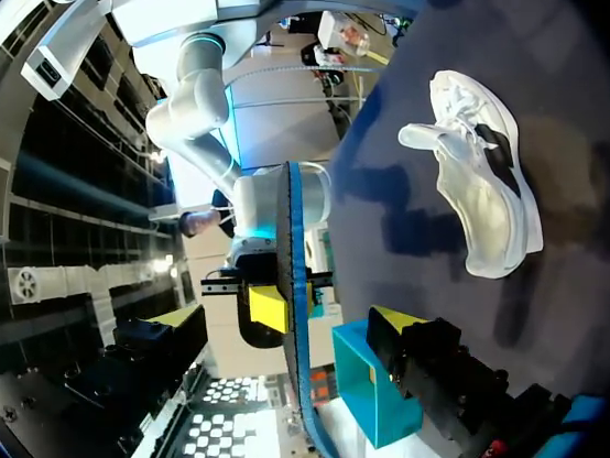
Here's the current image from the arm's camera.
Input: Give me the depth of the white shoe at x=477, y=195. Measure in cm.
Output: 24.8 centimetres
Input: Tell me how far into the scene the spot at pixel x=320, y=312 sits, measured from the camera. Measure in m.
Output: 1.735 metres
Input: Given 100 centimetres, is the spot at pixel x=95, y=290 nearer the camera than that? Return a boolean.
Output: False
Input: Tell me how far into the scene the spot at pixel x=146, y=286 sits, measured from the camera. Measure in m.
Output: 4.802 metres
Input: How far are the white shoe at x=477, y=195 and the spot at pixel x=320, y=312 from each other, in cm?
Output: 164.3 centimetres
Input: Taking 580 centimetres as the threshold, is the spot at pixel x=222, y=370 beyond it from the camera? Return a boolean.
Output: False
